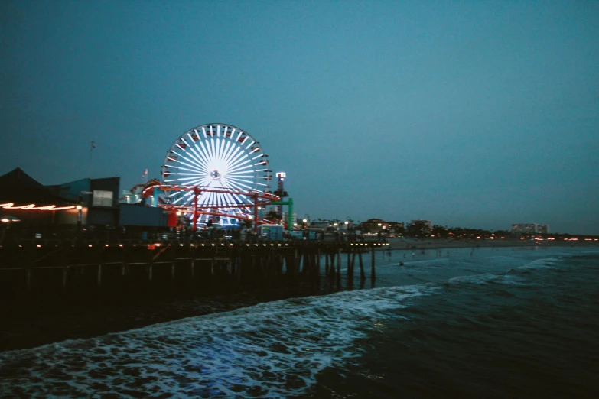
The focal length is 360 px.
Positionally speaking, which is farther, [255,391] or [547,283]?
[547,283]

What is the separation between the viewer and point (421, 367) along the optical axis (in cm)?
1098

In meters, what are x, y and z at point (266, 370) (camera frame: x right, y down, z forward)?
(-0.96, 4.99, 10.49)

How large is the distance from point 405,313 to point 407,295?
244 inches

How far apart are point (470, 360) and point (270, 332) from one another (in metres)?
7.22

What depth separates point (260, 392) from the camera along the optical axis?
9055 mm

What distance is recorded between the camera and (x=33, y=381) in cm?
884

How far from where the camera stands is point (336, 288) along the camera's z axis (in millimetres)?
27594

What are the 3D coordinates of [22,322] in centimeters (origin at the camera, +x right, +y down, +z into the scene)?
(-1111, 492, 1443)

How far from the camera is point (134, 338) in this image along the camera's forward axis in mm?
12727

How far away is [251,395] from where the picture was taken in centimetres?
888

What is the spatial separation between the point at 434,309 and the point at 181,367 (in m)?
14.2

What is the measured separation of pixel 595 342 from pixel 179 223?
128ft

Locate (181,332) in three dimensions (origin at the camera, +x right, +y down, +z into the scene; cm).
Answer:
(-449, 506, 1372)

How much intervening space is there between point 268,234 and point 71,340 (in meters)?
23.5

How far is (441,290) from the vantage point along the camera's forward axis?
1037 inches

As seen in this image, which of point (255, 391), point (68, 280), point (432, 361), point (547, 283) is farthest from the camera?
point (547, 283)

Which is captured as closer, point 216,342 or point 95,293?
point 216,342

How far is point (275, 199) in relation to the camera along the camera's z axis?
46688 millimetres

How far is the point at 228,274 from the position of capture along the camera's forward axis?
1275 inches

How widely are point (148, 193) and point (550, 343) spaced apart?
42.1 meters

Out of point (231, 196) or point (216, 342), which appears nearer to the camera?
point (216, 342)

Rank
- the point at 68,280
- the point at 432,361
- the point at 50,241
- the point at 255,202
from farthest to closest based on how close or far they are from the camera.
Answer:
the point at 255,202 → the point at 68,280 → the point at 50,241 → the point at 432,361
